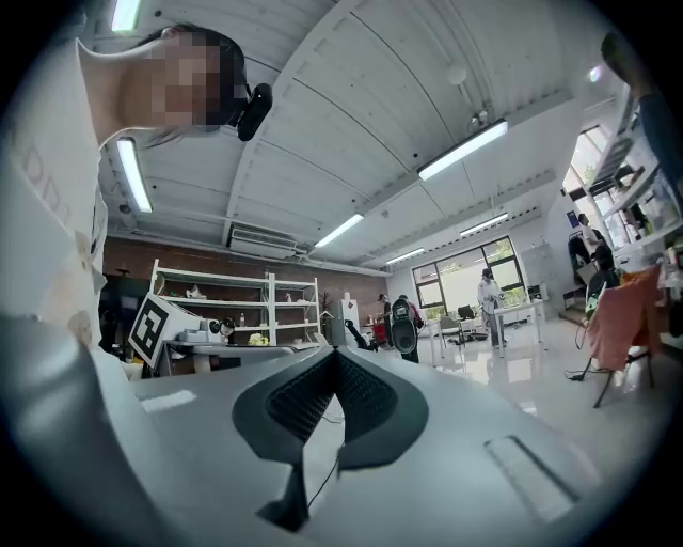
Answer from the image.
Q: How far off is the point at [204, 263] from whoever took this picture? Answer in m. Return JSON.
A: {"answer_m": 2.654}
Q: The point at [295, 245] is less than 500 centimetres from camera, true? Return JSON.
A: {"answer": true}
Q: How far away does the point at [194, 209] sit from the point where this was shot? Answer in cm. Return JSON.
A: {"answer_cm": 208.5}
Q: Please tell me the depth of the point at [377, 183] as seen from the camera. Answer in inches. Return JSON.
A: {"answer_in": 87.0}
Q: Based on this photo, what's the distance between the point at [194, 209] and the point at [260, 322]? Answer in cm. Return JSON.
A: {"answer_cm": 246.2}
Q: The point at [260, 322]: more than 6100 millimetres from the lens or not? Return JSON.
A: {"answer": false}
